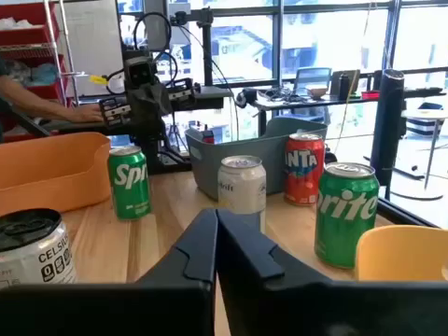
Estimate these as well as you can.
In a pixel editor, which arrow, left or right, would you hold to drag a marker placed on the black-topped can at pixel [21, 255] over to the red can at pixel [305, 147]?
right
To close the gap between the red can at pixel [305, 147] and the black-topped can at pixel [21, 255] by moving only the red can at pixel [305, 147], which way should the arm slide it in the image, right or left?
left
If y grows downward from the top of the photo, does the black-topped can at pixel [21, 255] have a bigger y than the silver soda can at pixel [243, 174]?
yes
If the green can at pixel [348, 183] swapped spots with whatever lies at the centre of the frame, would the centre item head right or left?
right
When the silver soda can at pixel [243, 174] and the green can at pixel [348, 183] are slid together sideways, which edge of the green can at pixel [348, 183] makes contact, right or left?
left
